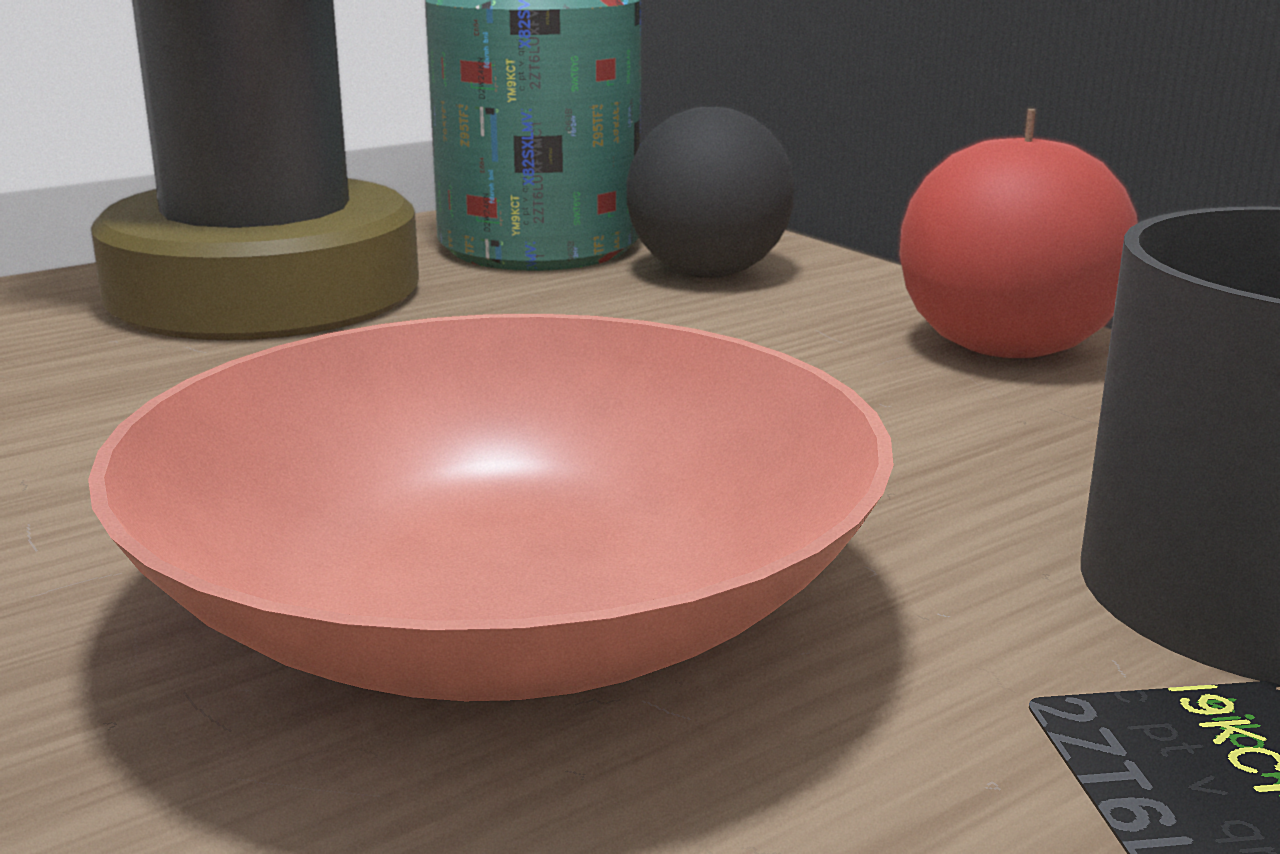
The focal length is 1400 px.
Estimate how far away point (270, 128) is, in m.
0.48
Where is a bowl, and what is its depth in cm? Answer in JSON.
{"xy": [492, 498], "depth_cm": 35.8}
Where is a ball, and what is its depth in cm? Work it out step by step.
Location: (710, 192)
Edges: (710, 107), (710, 277)
Apparent span = 277 − 107 = 170 px
Physical span ≈ 6.5 cm
Distance from the camera = focal length × physical span / apparent span = 1400 × 6.5 / 170 = 53.5 cm
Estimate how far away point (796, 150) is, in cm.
400.9
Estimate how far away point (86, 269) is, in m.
0.57
